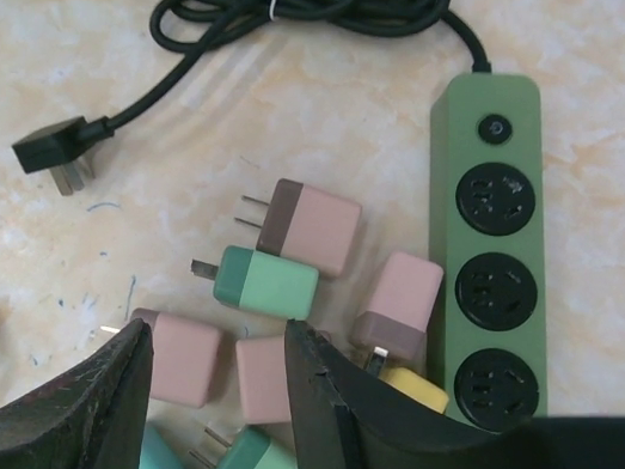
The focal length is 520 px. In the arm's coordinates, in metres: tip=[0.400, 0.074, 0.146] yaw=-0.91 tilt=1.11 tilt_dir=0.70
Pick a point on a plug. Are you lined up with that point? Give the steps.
Plug: at (265, 285)
Where the gripper would land if lowered straight down: (239, 350)
Gap right in the picture ~ 0.013 m
Gap up in the picture ~ 0.028 m
Picture right, in the arm's axes = (cos(yaw), sin(yaw)) = (cos(-0.91), sin(-0.91)) = (0.614, -0.790)
Picture up, in the arm's axes = (-sin(yaw), cos(yaw)) = (0.790, 0.614)
Move = gap right * picture right + gap up * picture up = 0.013 * (0.614, -0.790) + 0.028 * (0.790, 0.614) = (0.030, 0.007) m
Target = tip + move = (0.400, 0.074) + (0.030, 0.007) = (0.430, 0.081) m
Distance to move = sqrt(0.030**2 + 0.007**2) = 0.031 m
Lined up (within 0.02 m)? 0.031 >= 0.02, so no
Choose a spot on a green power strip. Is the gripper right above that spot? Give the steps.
Green power strip: at (486, 213)
Where the gripper would land if lowered straight down: (239, 350)
Gap right in the picture ~ 0.119 m
Gap up in the picture ~ 0.063 m
Picture right, in the arm's axes = (cos(yaw), sin(yaw)) = (cos(-0.91), sin(-0.91)) = (0.614, -0.790)
Picture up, in the arm's axes = (-sin(yaw), cos(yaw)) = (0.790, 0.614)
Move = gap right * picture right + gap up * picture up = 0.119 * (0.614, -0.790) + 0.063 * (0.790, 0.614) = (0.123, -0.055) m
Target = tip + move = (0.400, 0.074) + (0.123, -0.055) = (0.523, 0.019) m
Distance to move = sqrt(0.123**2 + (-0.055)**2) = 0.135 m
Lined up (within 0.02 m)? 0.135 >= 0.02, so no
